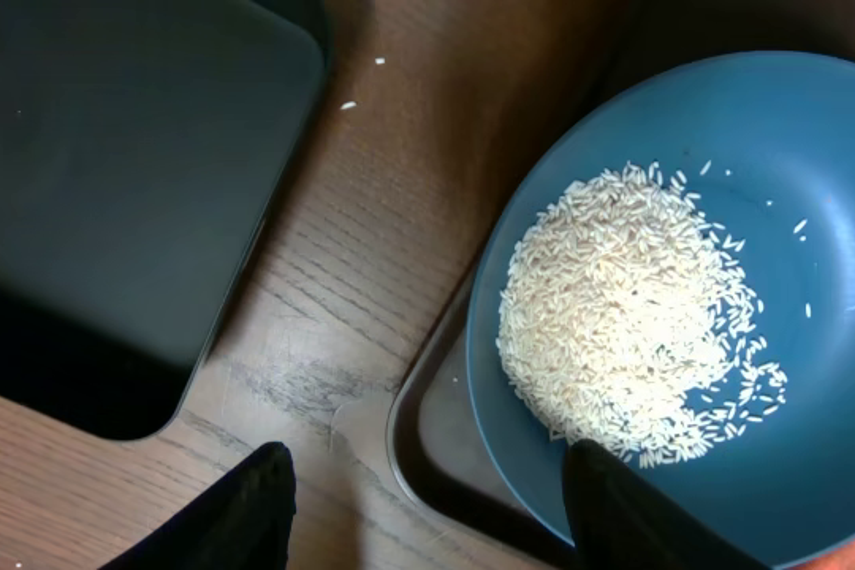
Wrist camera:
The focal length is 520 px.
Give the coordinates of the rice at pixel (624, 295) relative to where the fingertips meet when the gripper is closed, in centimetres, camera axes x right, y down, z forward.
(8.5, -3.0, 12.8)

